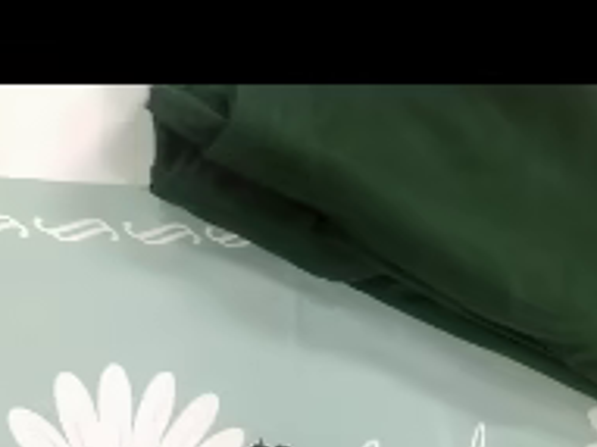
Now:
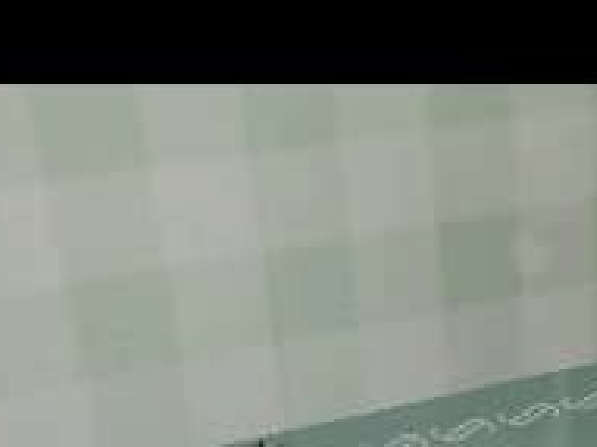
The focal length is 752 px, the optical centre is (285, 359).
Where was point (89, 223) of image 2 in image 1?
out of view
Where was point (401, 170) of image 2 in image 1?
out of view
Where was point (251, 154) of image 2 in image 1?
out of view
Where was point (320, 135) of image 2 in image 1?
out of view
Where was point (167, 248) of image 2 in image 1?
out of view
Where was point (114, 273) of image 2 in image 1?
out of view
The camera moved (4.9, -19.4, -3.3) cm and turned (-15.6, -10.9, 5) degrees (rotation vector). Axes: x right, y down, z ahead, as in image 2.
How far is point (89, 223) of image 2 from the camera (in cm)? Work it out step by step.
Match in image 1: out of view, so can't triangulate
Depth by eye ≈ 29.0 cm
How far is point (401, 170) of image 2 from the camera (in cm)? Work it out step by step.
Match in image 1: out of view, so can't triangulate
Depth by eye ≈ 31.9 cm
